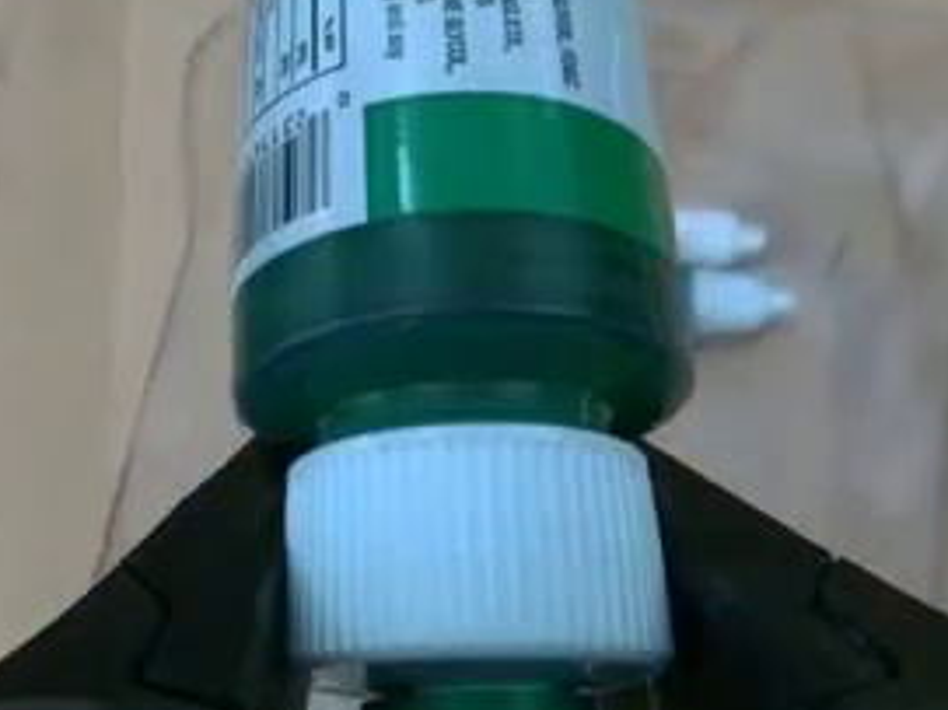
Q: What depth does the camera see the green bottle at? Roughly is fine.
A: 8 cm
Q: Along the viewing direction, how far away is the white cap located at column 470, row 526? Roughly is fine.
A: 7 cm
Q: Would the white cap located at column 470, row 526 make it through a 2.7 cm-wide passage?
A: yes
